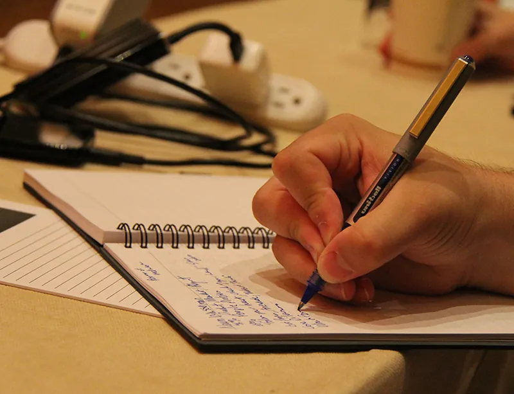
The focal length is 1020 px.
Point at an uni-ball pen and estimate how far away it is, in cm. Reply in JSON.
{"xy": [406, 152], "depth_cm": 47.1}
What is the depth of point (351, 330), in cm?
45.9
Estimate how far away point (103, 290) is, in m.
0.479
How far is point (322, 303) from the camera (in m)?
0.484
